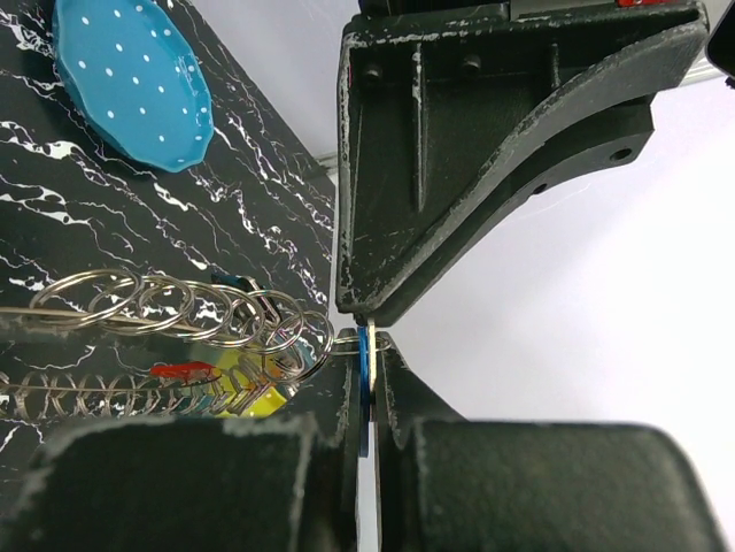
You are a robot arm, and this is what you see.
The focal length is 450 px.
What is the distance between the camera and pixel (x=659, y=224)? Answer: 0.673 meters
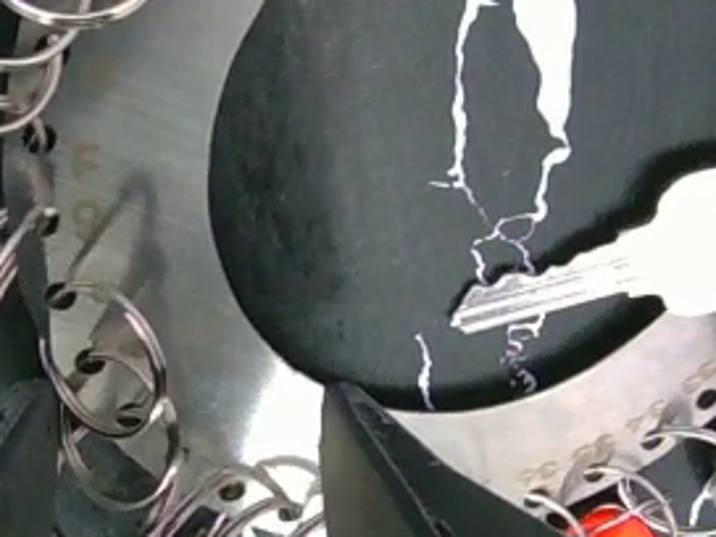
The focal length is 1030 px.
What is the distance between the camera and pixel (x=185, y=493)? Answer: 0.163 meters
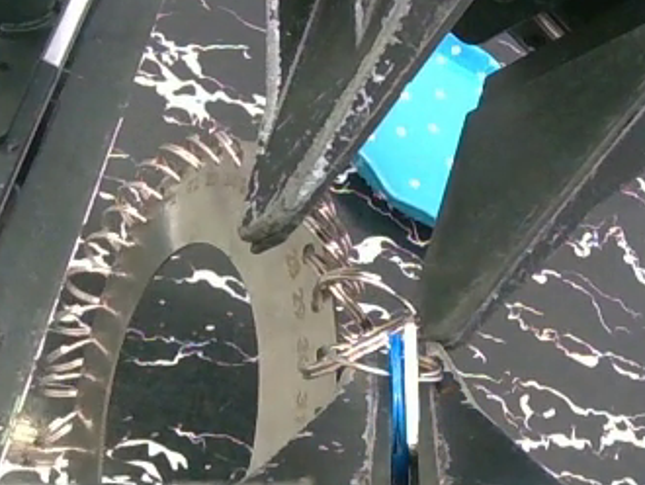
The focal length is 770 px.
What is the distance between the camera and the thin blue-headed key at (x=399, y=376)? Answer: 0.117 meters
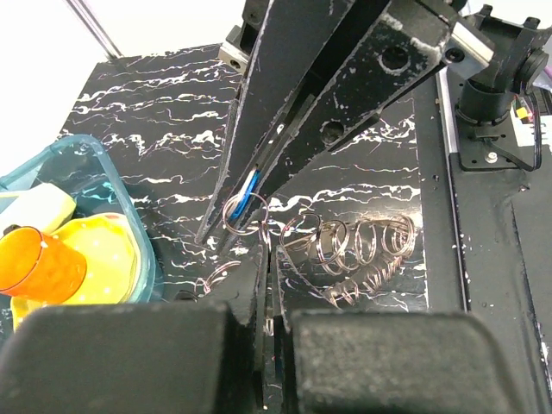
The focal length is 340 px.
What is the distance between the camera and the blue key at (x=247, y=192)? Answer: 0.138 meters
